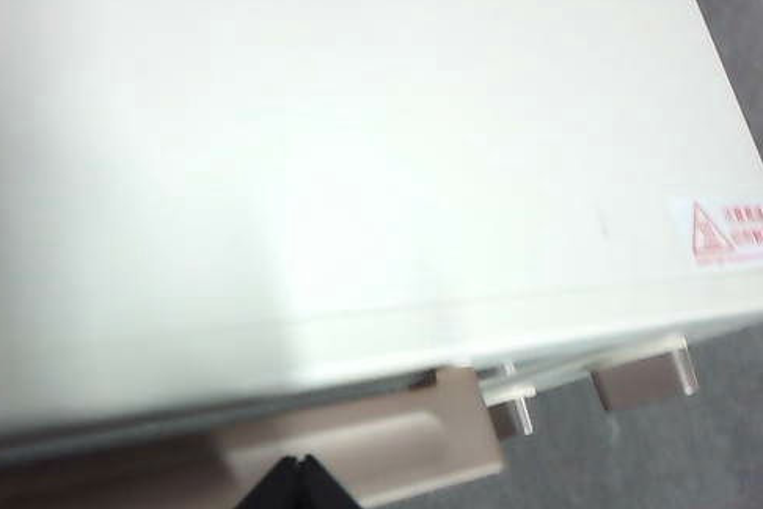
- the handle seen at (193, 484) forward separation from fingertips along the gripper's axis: 1.6 cm
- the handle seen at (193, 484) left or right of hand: left
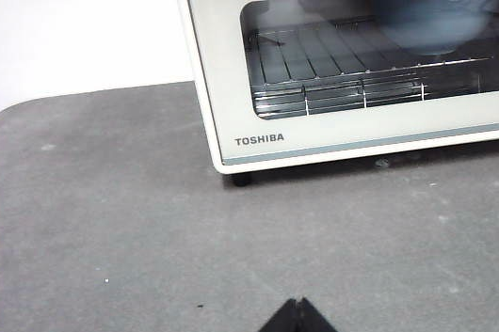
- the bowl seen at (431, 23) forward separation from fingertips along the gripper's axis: 25.9 cm
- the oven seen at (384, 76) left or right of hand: right
